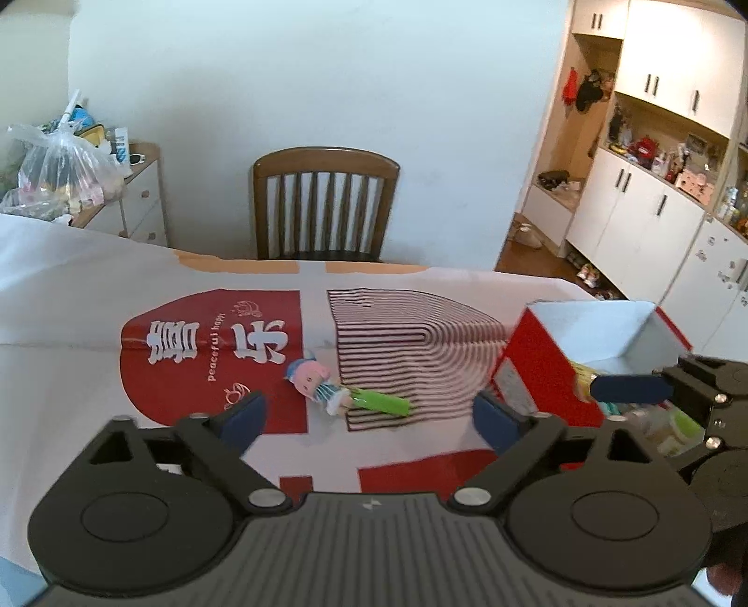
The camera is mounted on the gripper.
- Which direction of camera yaw, right or left, would take the red box near [616, 338] farther from the middle of the image?
- left
- To drag the red-and-white printed cloth near [110, 325] toward the middle of the image, which side of it do you hold, left or right?
- right
